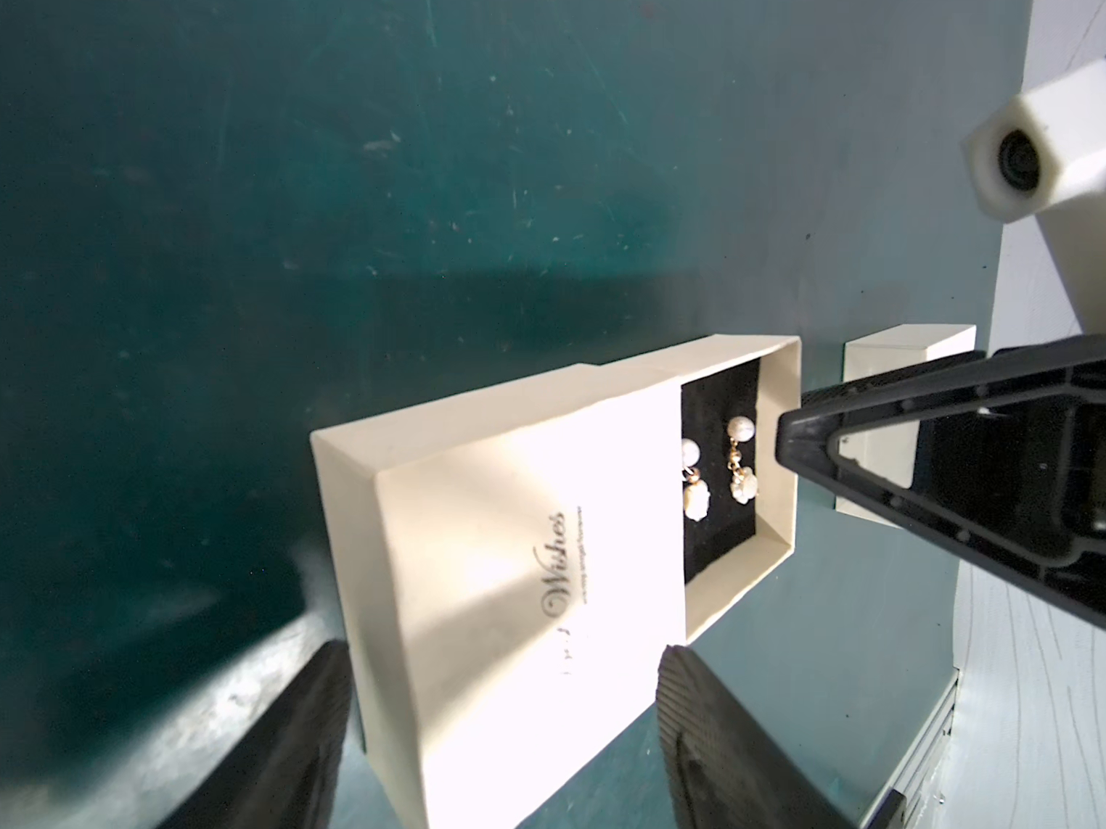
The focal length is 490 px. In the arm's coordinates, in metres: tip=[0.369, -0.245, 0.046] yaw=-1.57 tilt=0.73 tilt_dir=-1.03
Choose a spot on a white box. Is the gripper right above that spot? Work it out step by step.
White box: at (505, 496)
Going straight down, the gripper lands at: (505, 676)
Gap right in the image ≈ -0.001 m
Gap up in the image ≈ 0.035 m
Image right, in the arm's axes = (cos(yaw), sin(yaw)) = (cos(-1.57), sin(-1.57)) = (0.001, -1.000)
Image up, in the arm's axes = (-sin(yaw), cos(yaw)) = (1.000, 0.001)
Move = gap right × image right + gap up × image up = -0.001 × (0.001, -1.000) + 0.035 × (1.000, 0.001) = (0.035, 0.001) m
Target = tip + move = (0.369, -0.245) + (0.035, 0.001) = (0.404, -0.244) m
Length of the move = √(0.035² + 0.001²) = 0.035 m
Lined up (within 0.02 m)? 0.035 ≥ 0.02, so no
